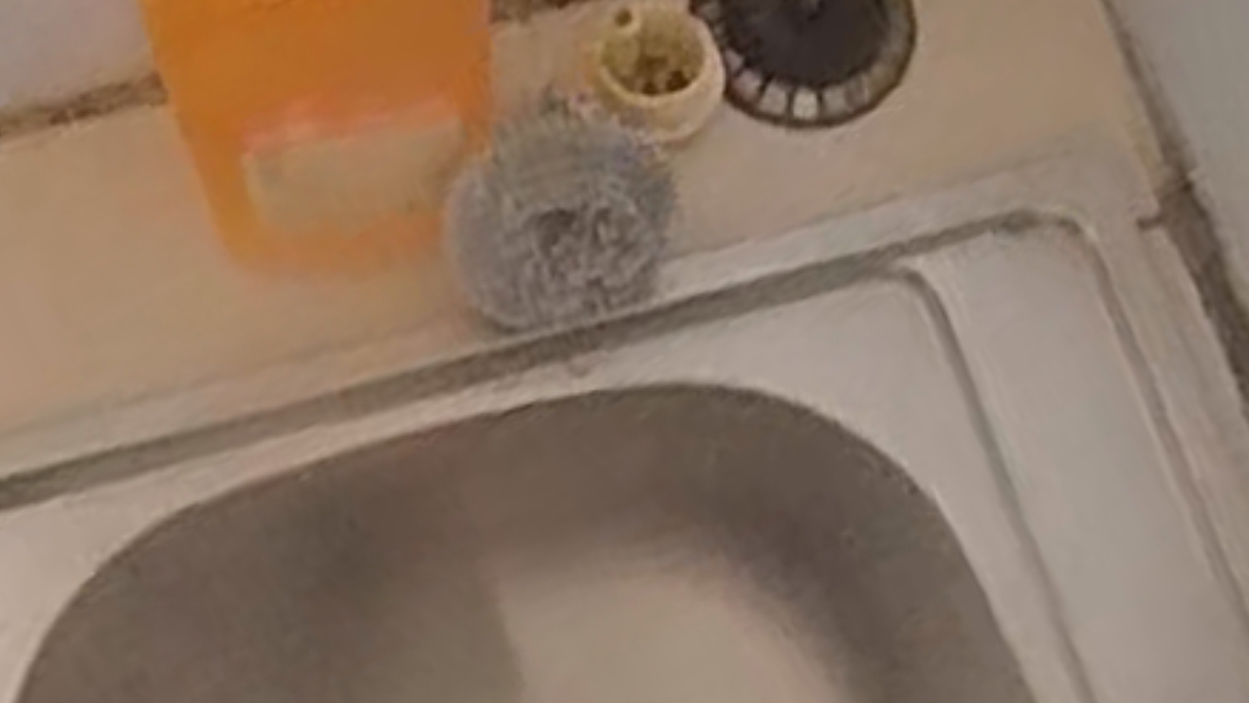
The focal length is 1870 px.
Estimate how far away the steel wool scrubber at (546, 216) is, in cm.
55.4
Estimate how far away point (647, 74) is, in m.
0.570
